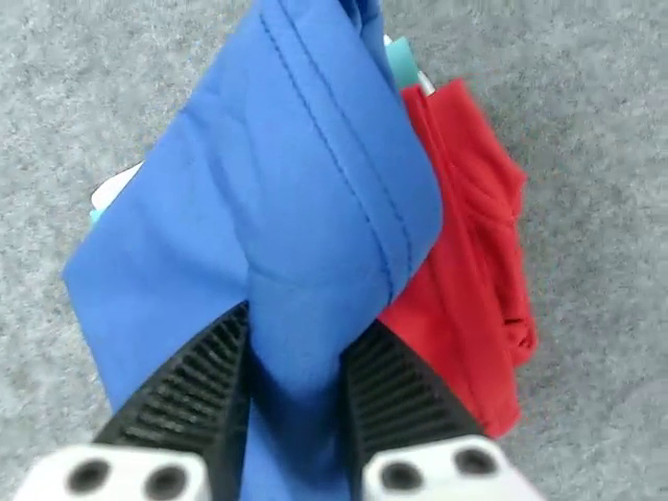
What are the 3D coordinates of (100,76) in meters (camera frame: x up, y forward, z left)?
(0.093, 0.265, 0.126)

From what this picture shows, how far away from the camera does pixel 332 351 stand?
0.11 m

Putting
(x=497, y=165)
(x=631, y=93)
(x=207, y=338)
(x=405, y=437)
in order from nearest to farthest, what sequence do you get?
(x=405, y=437)
(x=207, y=338)
(x=497, y=165)
(x=631, y=93)

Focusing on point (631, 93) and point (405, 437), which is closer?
point (405, 437)

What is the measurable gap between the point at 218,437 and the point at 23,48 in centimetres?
28.0

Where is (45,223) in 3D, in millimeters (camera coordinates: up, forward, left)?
(11, 266, 158)

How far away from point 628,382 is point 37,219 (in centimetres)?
33.1

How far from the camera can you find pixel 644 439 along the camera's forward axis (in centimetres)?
24.6

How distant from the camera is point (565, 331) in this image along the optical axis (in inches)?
9.78

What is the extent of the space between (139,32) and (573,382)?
300mm

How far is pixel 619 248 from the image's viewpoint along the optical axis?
246mm

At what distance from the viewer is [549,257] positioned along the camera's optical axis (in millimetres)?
249

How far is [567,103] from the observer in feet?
0.81

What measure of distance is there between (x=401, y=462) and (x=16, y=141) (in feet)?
0.93

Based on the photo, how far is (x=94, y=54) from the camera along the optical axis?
0.27 metres

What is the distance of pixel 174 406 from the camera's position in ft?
0.30

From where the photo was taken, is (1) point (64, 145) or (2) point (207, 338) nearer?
(2) point (207, 338)

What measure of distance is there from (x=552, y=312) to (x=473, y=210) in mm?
93

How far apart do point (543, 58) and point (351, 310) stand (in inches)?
8.23

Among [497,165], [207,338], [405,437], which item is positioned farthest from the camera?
[497,165]

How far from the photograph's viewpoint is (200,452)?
0.08 metres

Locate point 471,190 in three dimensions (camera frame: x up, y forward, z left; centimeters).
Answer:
(2.2, 19.5, -5.9)
